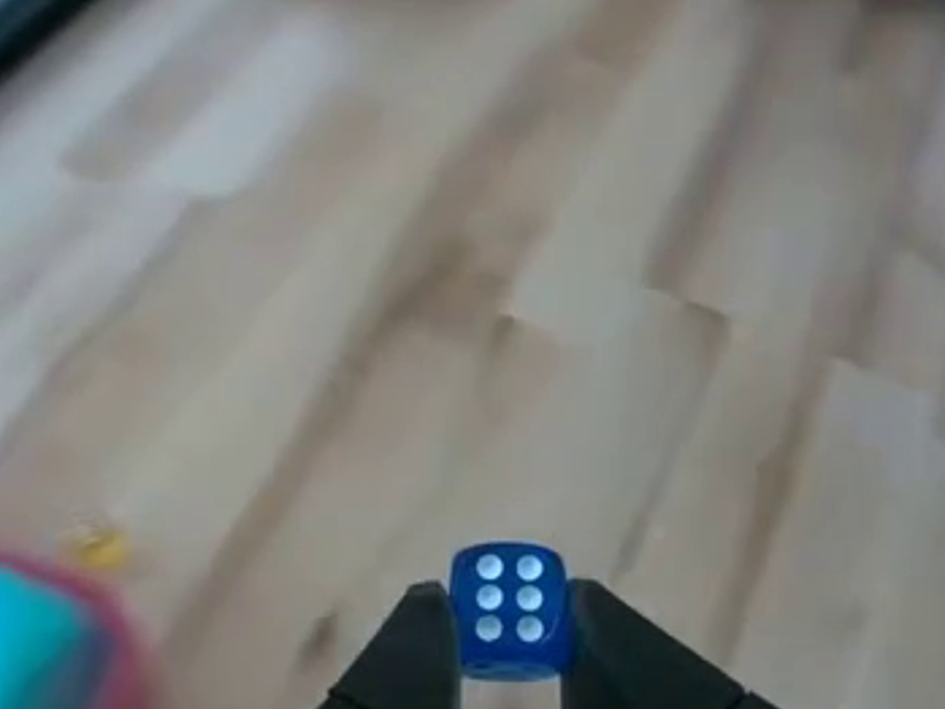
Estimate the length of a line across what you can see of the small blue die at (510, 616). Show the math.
Real size ≈ 1.6 cm
Edge pixels: (510, 542), (510, 680)
Size in the image = 680 - 542 = 138 px
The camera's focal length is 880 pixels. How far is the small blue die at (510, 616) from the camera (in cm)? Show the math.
Distance from the camera = focal length × real size / size in the image = 880 × 1.6 / 138 = 10.2 cm
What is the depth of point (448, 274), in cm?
37.4
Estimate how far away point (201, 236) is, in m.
0.379
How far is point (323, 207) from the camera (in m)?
0.391
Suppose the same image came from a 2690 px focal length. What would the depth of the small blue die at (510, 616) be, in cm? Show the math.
Distance from the camera = focal length × real size / size in the image = 2690 × 1.6 / 138 = 31.2 cm
